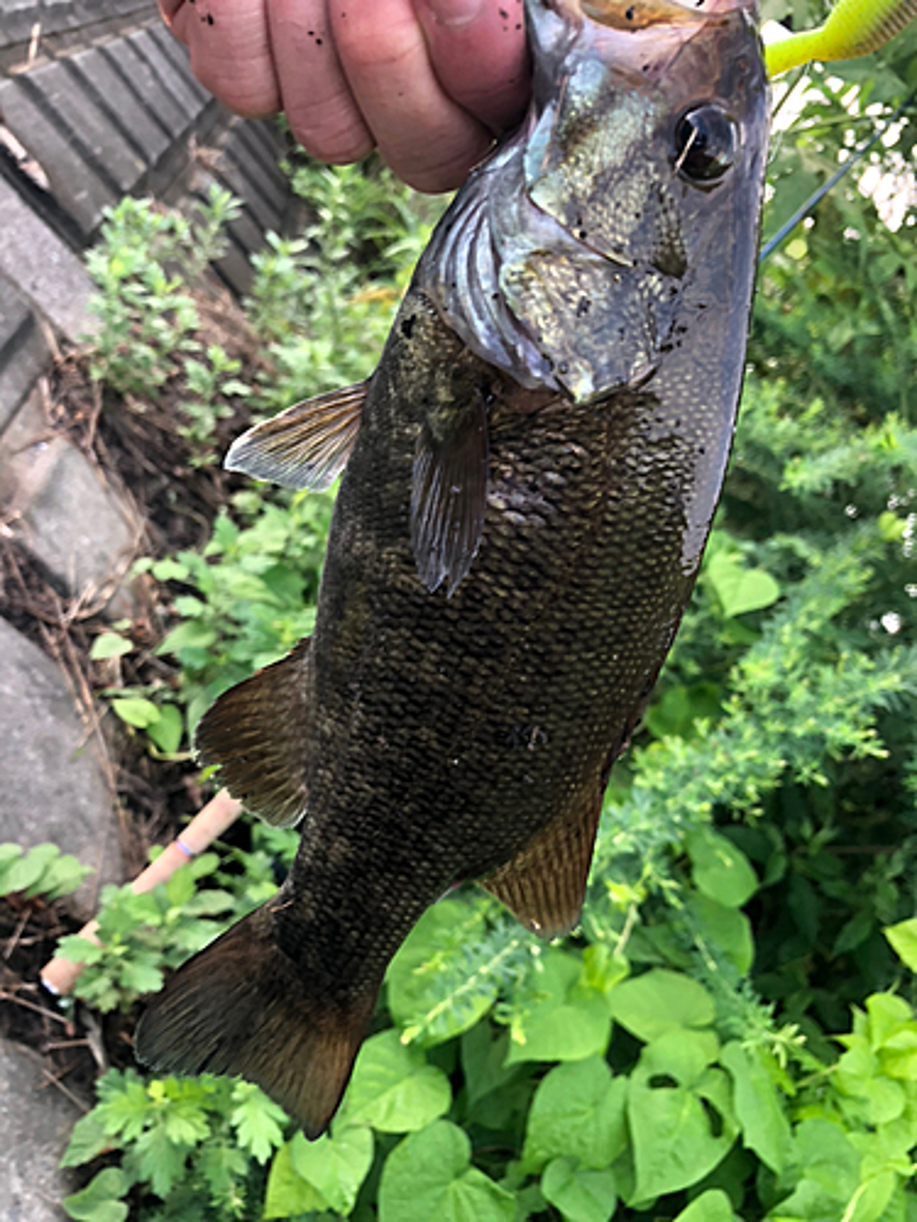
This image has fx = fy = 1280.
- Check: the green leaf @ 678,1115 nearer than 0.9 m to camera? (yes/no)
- yes
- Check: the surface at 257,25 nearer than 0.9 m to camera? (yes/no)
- yes
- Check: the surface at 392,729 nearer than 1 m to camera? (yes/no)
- yes
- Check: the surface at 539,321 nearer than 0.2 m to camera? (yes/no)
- no
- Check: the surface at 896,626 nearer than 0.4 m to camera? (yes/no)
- no
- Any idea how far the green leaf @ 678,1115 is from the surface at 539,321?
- about 449 mm
